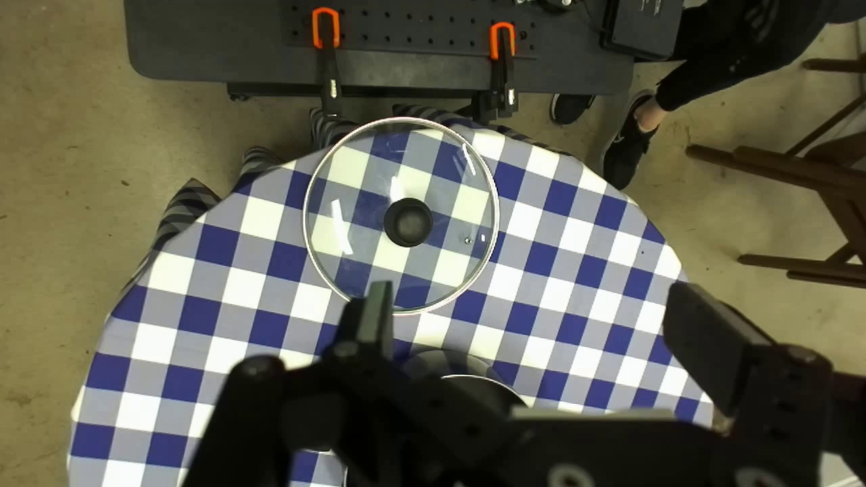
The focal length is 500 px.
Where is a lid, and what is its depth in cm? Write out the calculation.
Position in the image: (401, 201)
Opposite edges: (309, 186), (494, 242)
Size in pixels = √((494 - 309)² + (242 - 186)²) = 193 px
True size ≈ 24.4 cm
Distance from the camera = focal length × true size / size in pixels = 500 × 24.4 / 193 = 63.2 cm
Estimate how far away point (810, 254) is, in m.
1.812
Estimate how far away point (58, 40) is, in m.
1.160
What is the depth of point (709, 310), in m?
0.138
